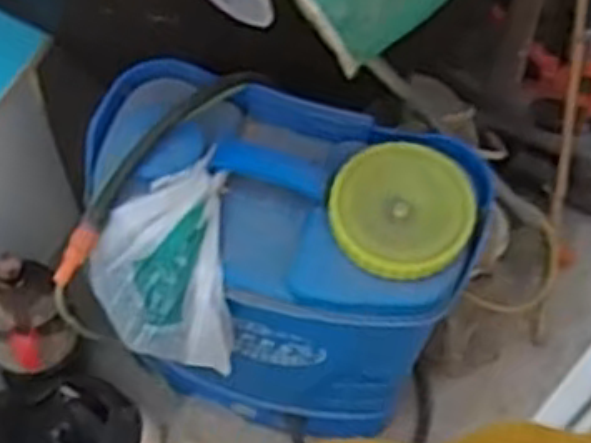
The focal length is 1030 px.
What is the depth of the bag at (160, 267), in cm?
96.1
